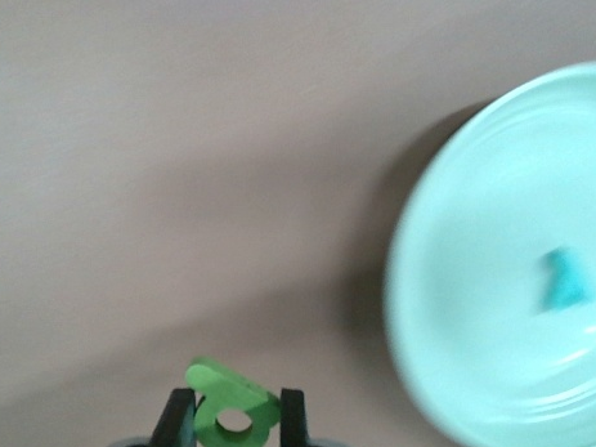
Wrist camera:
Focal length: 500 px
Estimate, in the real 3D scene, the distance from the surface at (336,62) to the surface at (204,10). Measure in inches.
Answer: 2.5 in
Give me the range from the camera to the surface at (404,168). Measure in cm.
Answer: 24.8 cm
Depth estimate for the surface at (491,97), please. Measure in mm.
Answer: 252 mm
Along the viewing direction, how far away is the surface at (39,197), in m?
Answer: 0.216 m
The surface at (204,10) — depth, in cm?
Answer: 21.8 cm
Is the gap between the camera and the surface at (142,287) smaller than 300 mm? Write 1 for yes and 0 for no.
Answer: 1
